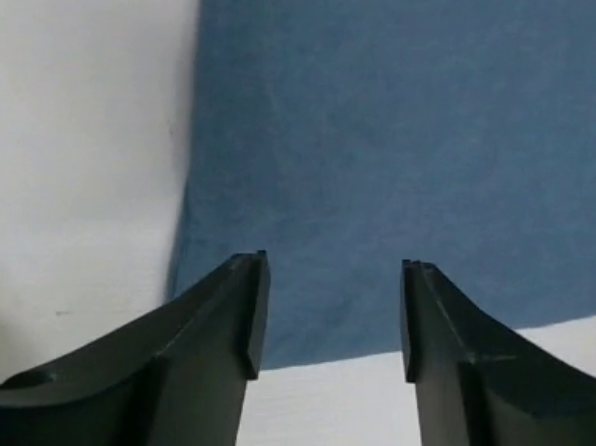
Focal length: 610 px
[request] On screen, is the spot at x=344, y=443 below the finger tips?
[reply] yes
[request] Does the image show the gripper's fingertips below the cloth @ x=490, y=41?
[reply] yes
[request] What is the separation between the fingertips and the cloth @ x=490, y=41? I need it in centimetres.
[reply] 21.2
